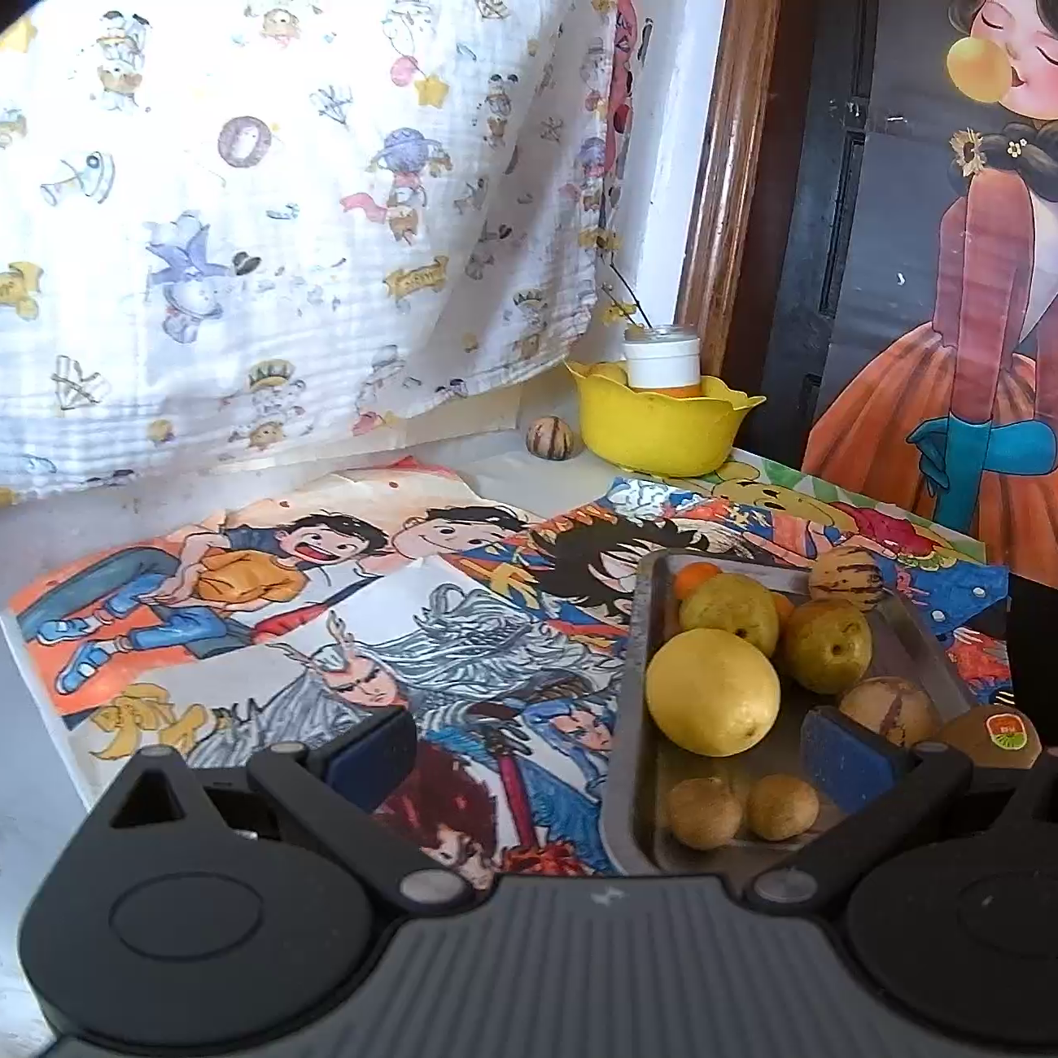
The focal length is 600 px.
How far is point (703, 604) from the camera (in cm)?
30.8
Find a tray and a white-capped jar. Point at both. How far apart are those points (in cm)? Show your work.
Tray: pixel (646, 766), depth: about 23.9 cm
White-capped jar: pixel (660, 354), depth: about 59.2 cm
Gap in the image plane: about 30.2 cm
Depth gap = 59.2 - 23.9 = 35.3 cm
Straight-line distance = sqrt(gap in the image plane^2 + depth gap^2) = sqrt(30.2^2 + 35.3^2) = 46.5 cm
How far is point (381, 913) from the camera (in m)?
0.057
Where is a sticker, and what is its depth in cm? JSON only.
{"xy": [1008, 732], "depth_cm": 21.0}
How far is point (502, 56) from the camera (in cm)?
34.4
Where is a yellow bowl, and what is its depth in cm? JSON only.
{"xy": [665, 435], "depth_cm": 60.0}
